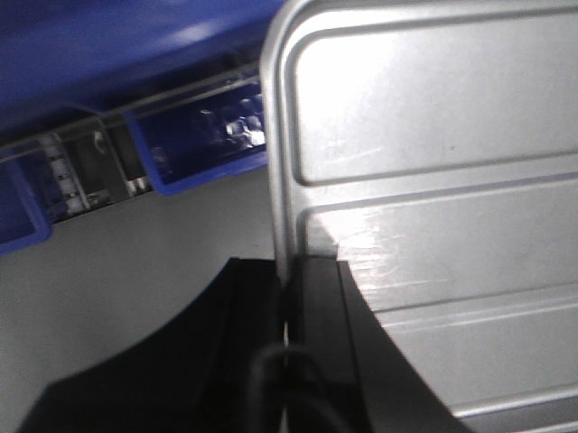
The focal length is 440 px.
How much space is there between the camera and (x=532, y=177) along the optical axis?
0.132 m

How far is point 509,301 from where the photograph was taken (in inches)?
5.78

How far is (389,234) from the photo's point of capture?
0.417ft

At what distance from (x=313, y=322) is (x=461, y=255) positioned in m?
0.069

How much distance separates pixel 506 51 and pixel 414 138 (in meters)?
0.032

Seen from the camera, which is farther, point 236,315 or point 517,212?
point 517,212

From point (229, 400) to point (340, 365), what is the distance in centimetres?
1.8

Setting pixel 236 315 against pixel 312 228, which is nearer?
pixel 236 315

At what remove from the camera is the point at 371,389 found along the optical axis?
0.065 metres

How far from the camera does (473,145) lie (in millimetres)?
121

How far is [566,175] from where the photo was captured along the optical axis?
0.439ft

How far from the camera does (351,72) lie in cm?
11.5

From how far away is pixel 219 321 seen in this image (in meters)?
0.082

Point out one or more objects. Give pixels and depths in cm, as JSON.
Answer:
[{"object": "tray", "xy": [433, 180], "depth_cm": 12.4}]

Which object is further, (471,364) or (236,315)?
(471,364)

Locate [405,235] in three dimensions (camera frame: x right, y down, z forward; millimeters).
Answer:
(36, 11, 128)

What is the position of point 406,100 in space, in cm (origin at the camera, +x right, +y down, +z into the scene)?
(3.3, -2.5, 11.4)

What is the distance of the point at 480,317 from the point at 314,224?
70 mm
